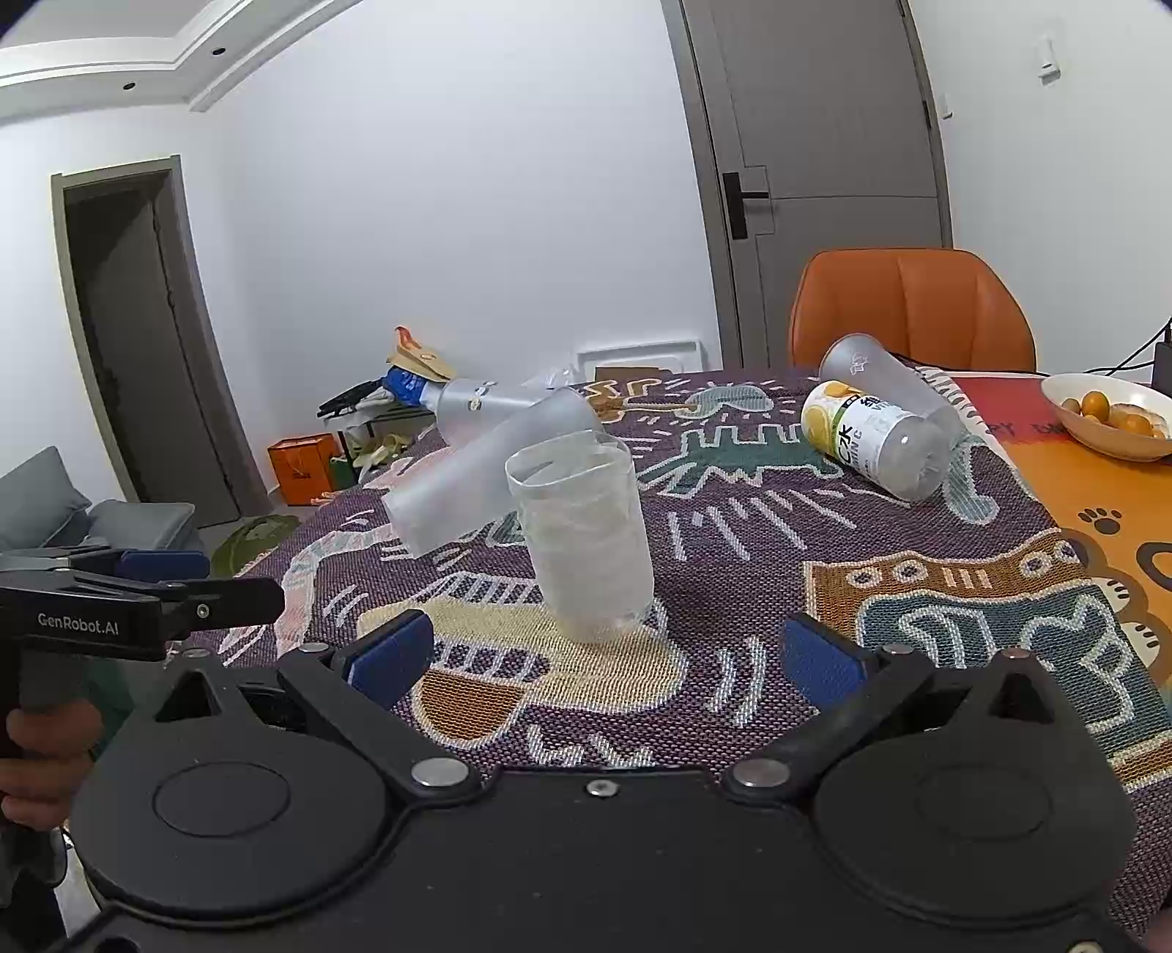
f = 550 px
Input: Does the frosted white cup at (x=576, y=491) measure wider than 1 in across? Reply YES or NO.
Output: YES
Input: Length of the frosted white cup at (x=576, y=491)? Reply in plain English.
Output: The length of the frosted white cup at (x=576, y=491) is about 4.4 in.
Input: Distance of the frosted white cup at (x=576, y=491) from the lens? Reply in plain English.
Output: The z-distance from the camera to the frosted white cup at (x=576, y=491) is 10.0 in.
